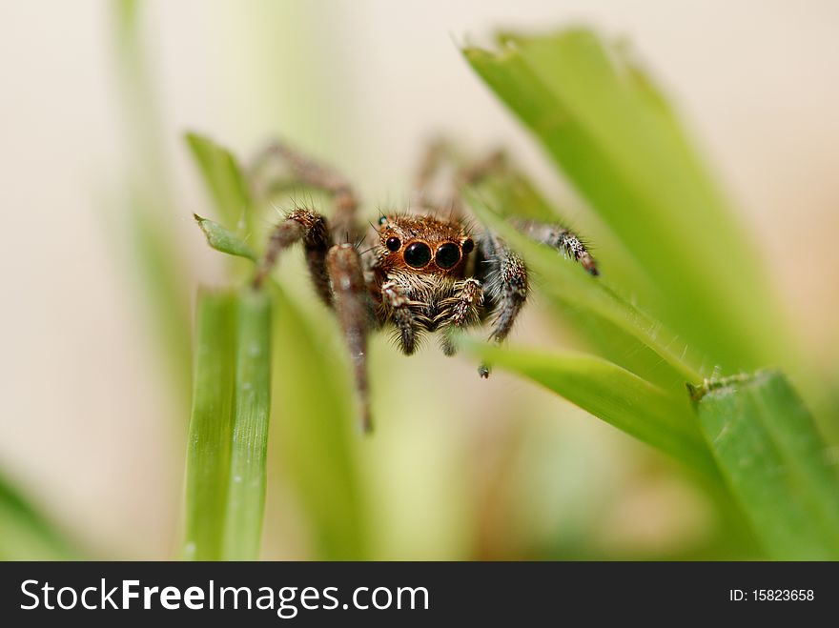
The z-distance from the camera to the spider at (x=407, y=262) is 0.03 m.
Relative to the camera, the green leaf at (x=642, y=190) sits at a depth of 0.04 m.
